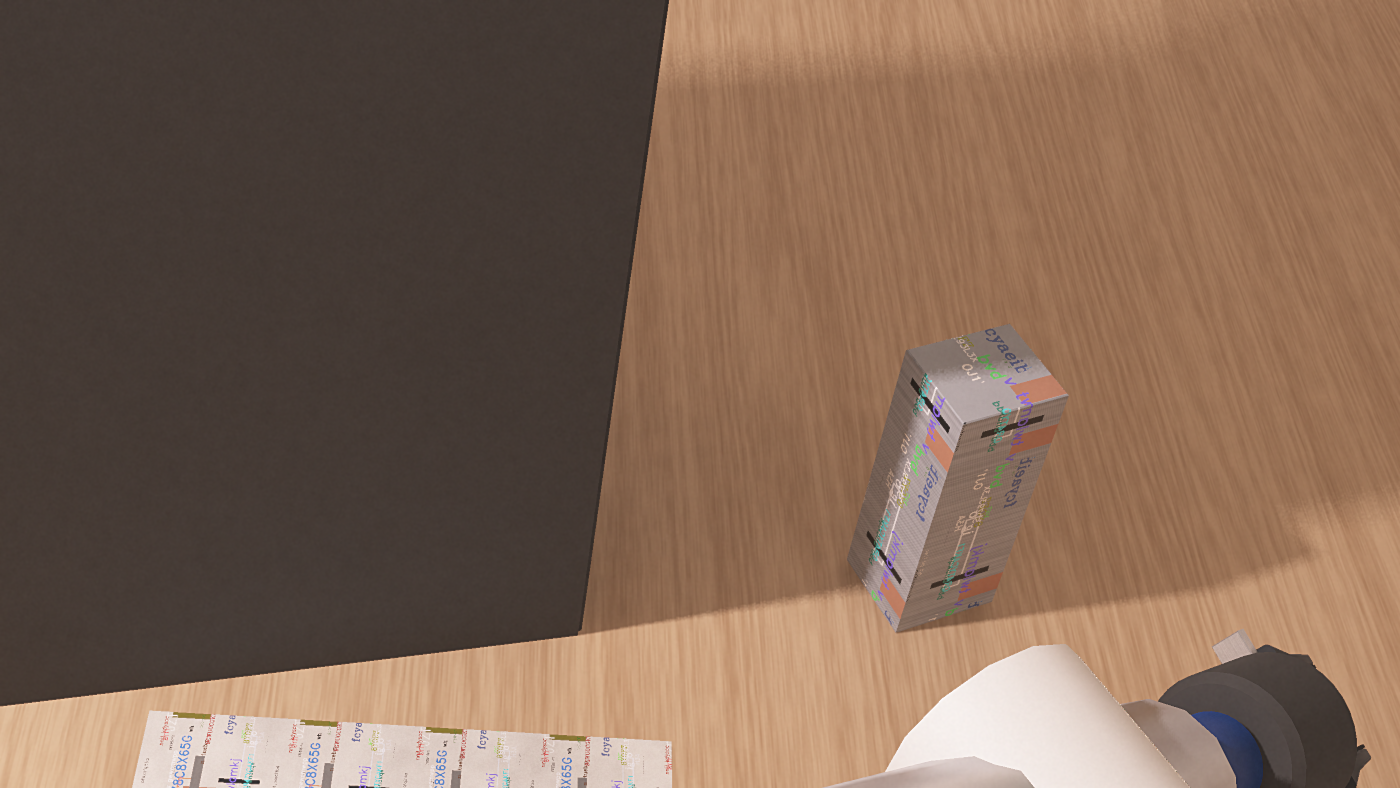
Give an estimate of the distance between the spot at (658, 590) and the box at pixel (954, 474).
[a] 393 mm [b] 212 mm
b
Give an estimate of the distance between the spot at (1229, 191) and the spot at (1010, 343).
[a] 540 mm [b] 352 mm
a
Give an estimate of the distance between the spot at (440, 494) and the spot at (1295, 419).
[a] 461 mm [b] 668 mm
b
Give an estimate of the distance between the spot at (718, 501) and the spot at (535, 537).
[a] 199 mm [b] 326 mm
a
